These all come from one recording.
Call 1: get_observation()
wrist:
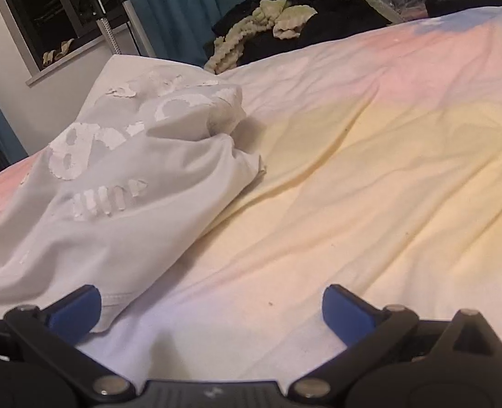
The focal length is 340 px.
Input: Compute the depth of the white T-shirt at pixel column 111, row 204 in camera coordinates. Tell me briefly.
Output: Roughly 20.9 cm from the viewpoint.
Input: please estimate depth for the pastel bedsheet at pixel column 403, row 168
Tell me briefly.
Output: Estimated at 22.1 cm.
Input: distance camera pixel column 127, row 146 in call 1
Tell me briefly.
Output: Approximately 23.5 cm.
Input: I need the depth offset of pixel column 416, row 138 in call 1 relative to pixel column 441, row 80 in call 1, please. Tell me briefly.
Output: Roughly -7.0 cm.
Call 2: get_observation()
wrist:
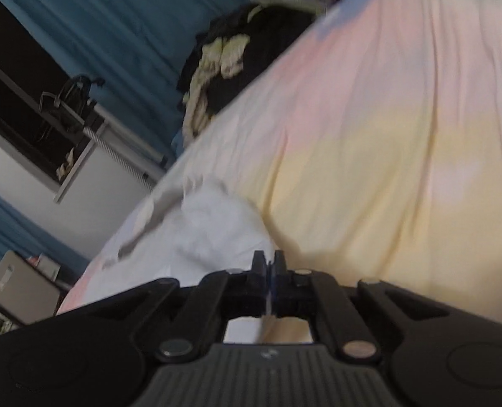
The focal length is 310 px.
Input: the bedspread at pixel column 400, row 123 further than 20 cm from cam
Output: yes
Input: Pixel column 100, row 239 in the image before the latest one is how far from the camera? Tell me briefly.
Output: Roughly 20.0 cm from the viewpoint.
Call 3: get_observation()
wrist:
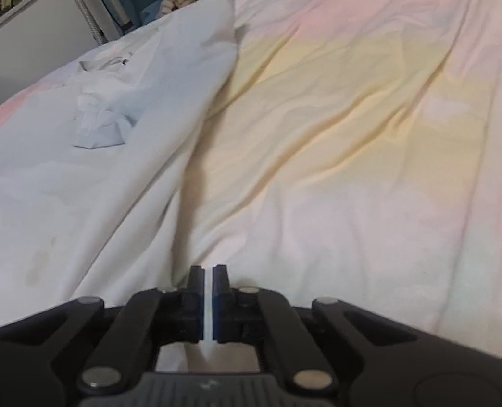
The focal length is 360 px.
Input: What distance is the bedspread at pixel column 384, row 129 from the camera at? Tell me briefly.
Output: It's 24.5 cm away.
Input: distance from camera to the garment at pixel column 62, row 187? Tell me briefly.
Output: Roughly 32.0 cm from the viewpoint.
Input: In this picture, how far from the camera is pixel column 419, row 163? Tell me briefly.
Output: Estimated at 22.0 cm.
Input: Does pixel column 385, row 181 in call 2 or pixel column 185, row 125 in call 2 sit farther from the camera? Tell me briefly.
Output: Pixel column 185, row 125 in call 2 is more distant.
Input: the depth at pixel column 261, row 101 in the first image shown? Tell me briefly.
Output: About 43.9 cm from the camera.
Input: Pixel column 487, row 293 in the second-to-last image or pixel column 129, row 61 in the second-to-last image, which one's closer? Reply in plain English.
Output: Pixel column 487, row 293 in the second-to-last image, by the look of it.
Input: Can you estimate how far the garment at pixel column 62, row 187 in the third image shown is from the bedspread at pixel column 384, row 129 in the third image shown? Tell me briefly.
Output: Best guess: 29.6 cm.
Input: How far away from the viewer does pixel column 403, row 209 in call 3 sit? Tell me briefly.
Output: About 19.9 cm from the camera.
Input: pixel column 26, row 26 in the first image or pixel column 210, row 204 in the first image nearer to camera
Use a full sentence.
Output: Pixel column 210, row 204 in the first image is nearer the lens.
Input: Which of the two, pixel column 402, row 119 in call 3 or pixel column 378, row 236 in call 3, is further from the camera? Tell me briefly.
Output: I'd go with pixel column 402, row 119 in call 3.
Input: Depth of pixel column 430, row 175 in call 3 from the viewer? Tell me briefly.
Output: About 21.2 cm from the camera.
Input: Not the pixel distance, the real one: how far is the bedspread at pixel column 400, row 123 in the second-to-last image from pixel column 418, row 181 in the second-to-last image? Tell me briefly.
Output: Best guess: 6.8 cm.
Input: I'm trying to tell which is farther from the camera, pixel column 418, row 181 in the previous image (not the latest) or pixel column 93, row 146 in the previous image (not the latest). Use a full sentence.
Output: My answer is pixel column 93, row 146 in the previous image (not the latest).
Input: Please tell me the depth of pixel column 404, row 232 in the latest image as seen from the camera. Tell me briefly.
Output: I'd say 18.8 cm.
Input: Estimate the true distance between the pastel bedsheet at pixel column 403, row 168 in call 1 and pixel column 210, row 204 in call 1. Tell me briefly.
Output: About 13.7 cm.
